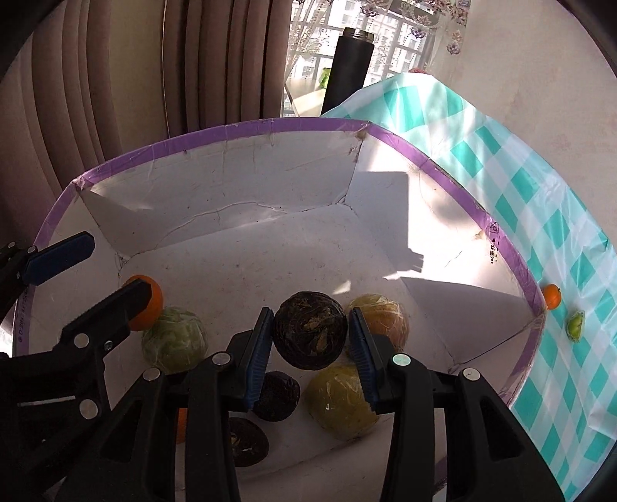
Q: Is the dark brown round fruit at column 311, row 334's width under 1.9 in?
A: Yes.
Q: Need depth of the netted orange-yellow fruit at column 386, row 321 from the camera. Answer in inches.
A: Roughly 7.0 in.
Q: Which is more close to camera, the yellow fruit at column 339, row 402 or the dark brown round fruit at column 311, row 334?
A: The closer one is the dark brown round fruit.
